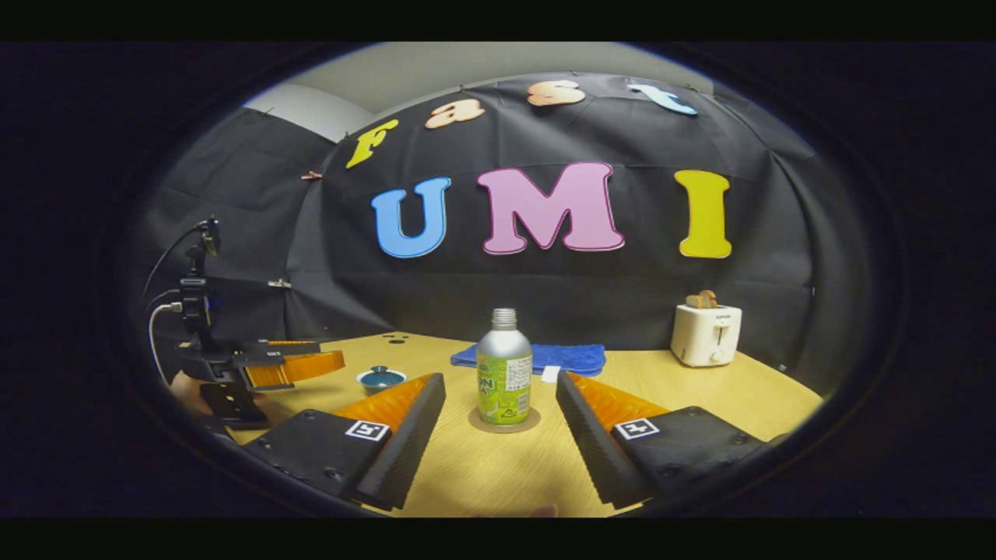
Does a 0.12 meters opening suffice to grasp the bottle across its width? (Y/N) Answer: Y.
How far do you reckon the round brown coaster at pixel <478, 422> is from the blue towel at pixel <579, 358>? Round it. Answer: 0.30 meters.
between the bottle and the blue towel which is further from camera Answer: The blue towel.
